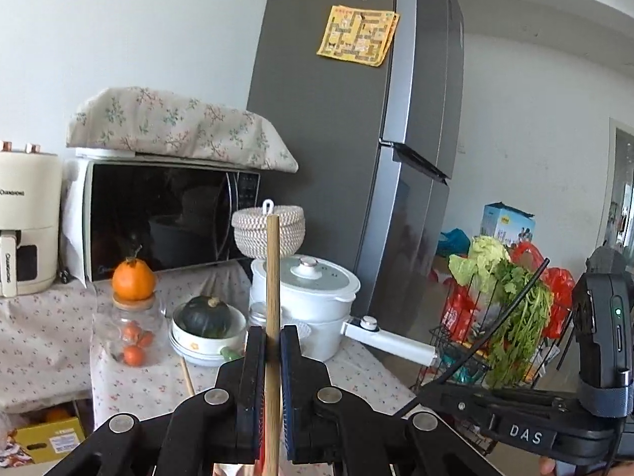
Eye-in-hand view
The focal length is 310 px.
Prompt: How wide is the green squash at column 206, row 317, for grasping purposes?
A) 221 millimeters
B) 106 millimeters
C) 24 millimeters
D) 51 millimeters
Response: B) 106 millimeters

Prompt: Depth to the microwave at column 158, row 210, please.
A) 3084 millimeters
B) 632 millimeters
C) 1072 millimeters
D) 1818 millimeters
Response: B) 632 millimeters

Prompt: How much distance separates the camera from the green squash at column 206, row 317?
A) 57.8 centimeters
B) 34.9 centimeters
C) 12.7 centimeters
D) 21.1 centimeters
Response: A) 57.8 centimeters

